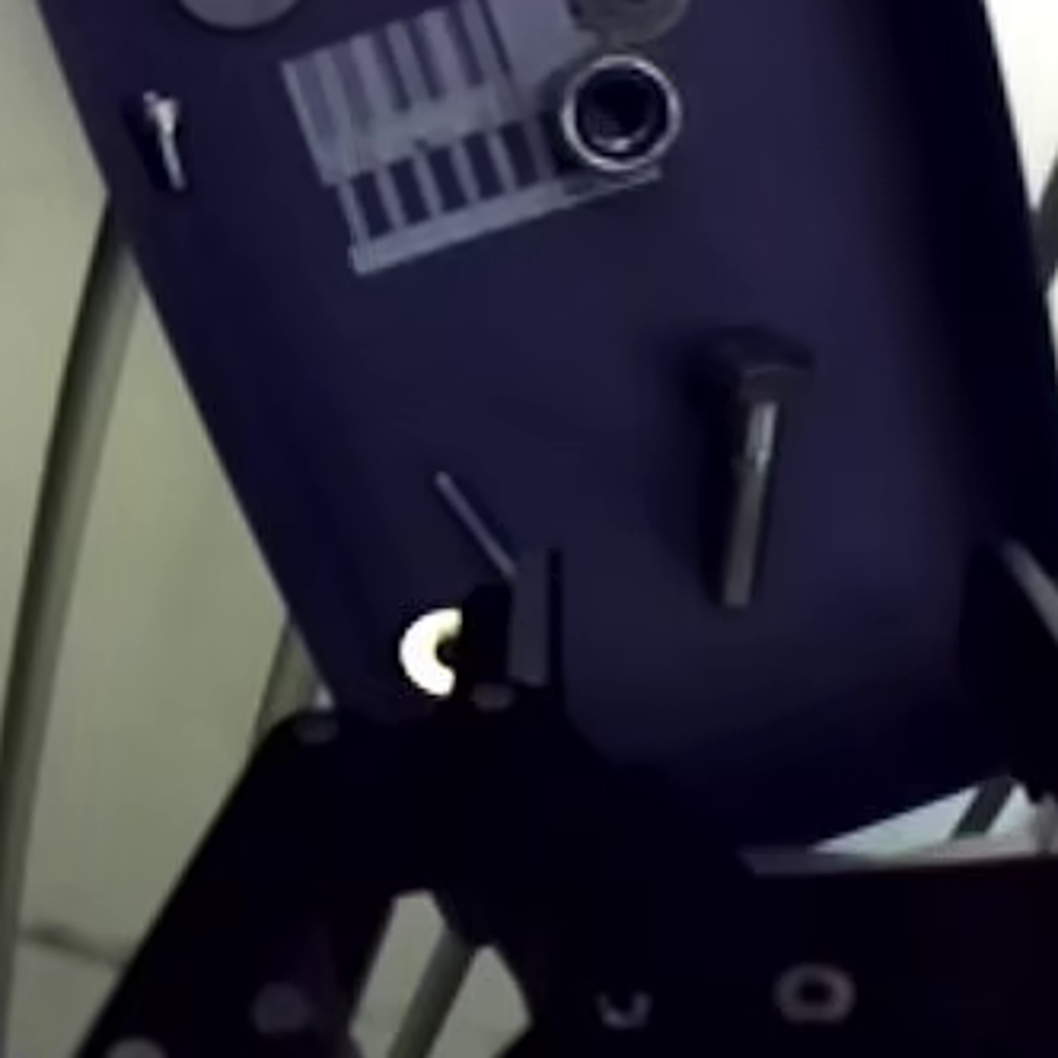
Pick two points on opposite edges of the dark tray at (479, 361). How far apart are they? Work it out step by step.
Actual span ≈ 12.8 cm
Edge pixels: (192, 388), (1029, 236)
Span in pixels = √((1029 - 192)² + (388 - 236)²) = 851 px
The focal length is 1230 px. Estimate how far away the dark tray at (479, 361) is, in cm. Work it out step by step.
Depth = focal length · actual span / span in pixels = 1230 · 12.8 / 851 = 18.5 cm
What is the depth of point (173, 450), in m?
0.205
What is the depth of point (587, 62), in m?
0.176
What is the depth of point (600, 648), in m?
0.218
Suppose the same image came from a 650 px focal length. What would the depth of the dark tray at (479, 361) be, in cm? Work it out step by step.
Depth = focal length · actual span / span in pixels = 650 · 12.8 / 851 = 9.8 cm
